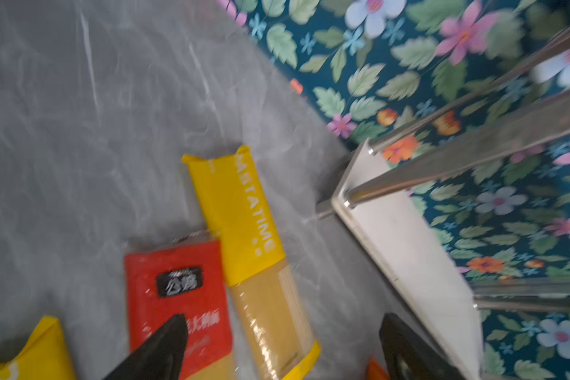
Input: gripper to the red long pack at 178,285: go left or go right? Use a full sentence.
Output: Horizontally, the red long pack at 178,285 is offset from the gripper to the left.
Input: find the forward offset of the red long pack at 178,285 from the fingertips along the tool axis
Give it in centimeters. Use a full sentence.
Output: Only counting the approach direction, the red long pack at 178,285 is forward of the fingertip plane by 8.8 cm.
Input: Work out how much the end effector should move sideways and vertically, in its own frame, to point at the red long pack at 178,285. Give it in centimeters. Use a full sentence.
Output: The in-plane displacement from the gripper axis to the red long pack at 178,285 amounts to 10.3 cm left and 7.2 cm down.
